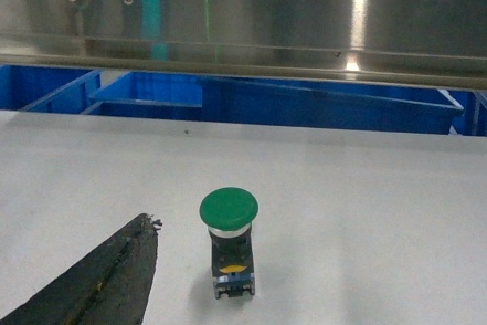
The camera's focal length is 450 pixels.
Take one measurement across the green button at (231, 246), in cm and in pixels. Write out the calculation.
Real span ≈ 7.9 cm
Opposite edges: (226, 187), (236, 295)
Span in the image = √((236 − 226)² + (295 − 187)²) = 108 px
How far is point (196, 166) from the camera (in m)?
0.452
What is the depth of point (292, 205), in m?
0.408
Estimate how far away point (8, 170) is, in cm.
43.5
